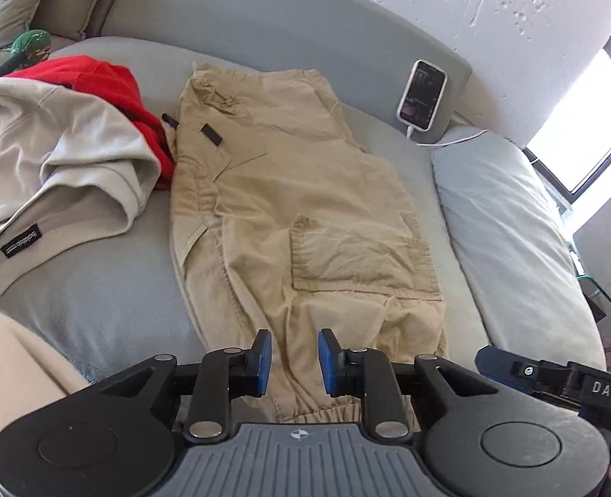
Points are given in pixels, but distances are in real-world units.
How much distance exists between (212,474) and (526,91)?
106.7 cm

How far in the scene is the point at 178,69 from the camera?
18.20 inches

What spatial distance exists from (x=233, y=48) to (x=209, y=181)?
1.702ft

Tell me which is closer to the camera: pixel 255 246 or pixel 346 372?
pixel 346 372

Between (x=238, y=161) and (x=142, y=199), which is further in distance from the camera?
(x=238, y=161)

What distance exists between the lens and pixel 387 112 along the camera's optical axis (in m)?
0.655

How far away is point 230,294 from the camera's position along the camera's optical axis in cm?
19.5

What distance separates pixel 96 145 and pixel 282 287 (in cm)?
18.0

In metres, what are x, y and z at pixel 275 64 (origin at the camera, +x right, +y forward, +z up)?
(-0.064, 0.612, 0.407)

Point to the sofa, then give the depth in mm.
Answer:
[97, 302], 174 mm

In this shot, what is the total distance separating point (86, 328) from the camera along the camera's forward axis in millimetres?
166

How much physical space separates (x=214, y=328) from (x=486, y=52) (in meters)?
0.935

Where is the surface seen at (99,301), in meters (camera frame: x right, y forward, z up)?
(-0.135, 0.174, -0.034)

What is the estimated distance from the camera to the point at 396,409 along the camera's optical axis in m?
0.064

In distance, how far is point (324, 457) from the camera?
0.050 metres

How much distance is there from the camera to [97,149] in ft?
0.628

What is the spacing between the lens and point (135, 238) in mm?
207

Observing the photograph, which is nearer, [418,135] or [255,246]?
[255,246]

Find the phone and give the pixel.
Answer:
(423, 95)

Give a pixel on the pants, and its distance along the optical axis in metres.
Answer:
(297, 199), 0.316 metres
